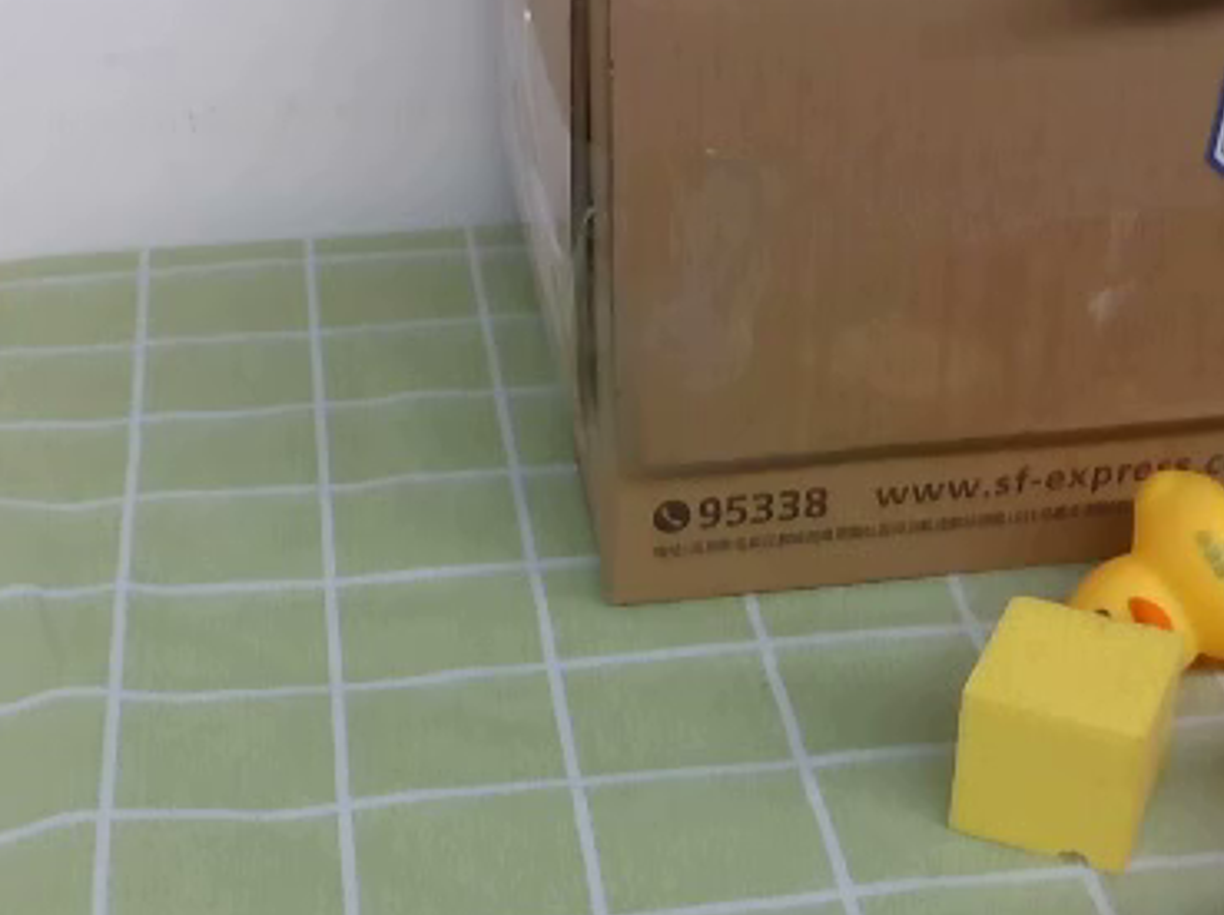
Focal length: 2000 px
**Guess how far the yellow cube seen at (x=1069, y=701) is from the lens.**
Approximately 37.4 cm.

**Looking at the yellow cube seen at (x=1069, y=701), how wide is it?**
Approximately 3.8 cm.

